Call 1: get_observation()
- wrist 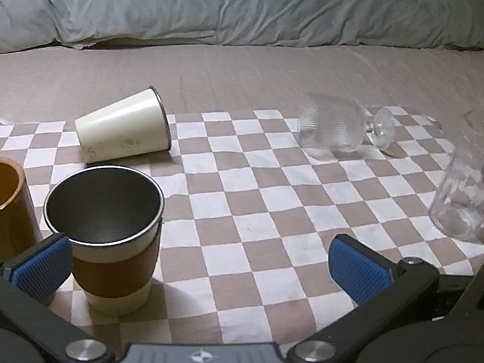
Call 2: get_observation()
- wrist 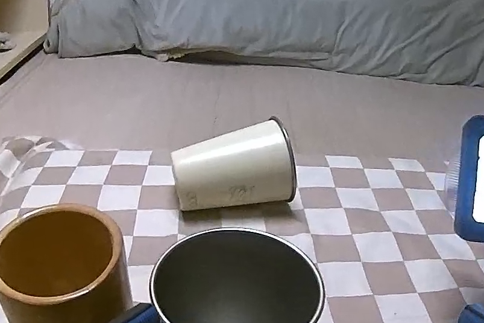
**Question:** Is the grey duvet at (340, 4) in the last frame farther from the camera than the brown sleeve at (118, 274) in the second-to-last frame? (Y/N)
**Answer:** Y

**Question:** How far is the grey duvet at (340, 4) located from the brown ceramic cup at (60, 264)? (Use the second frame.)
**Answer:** roughly 37.9 inches

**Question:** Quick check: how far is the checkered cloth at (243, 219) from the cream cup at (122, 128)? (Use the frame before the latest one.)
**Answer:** roughly 6.8 inches

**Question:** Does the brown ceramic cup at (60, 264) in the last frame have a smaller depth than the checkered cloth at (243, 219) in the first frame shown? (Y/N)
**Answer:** Y

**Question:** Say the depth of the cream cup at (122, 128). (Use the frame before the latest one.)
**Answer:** roughly 17.4 inches

